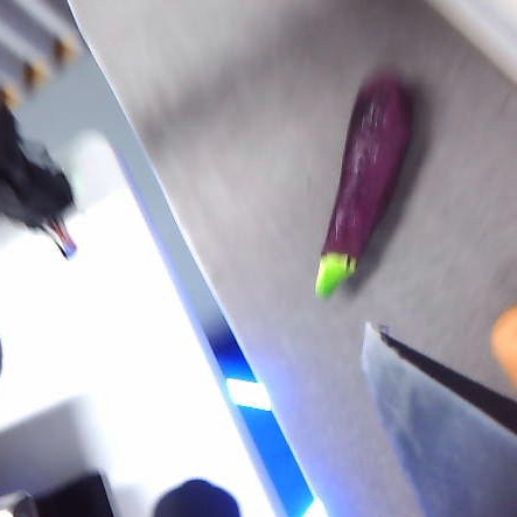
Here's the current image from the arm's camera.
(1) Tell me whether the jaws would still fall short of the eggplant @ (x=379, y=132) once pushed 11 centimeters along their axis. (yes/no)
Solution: Yes
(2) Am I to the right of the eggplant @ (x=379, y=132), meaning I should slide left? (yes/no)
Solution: No
